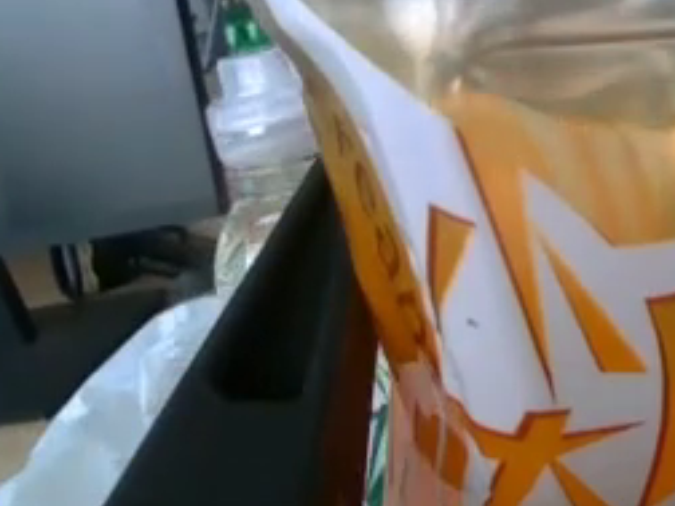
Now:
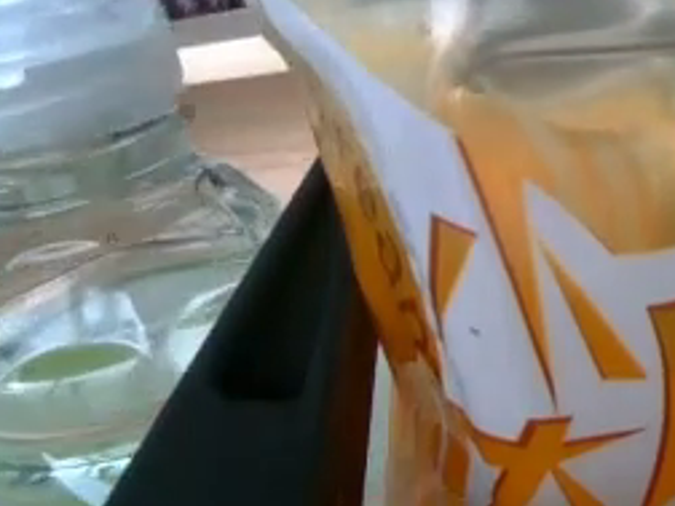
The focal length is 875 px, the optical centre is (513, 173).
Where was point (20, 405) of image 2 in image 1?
hidden
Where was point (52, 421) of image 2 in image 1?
hidden
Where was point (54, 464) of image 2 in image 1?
hidden
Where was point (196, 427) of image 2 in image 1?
on the gripper
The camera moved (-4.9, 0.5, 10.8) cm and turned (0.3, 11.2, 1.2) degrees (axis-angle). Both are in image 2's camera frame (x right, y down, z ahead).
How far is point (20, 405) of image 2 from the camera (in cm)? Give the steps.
In image 1: hidden, so can't triangulate
Estimated depth ≈ 13.5 cm
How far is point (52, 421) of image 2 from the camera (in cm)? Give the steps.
In image 1: hidden, so can't triangulate
Estimated depth ≈ 13.5 cm
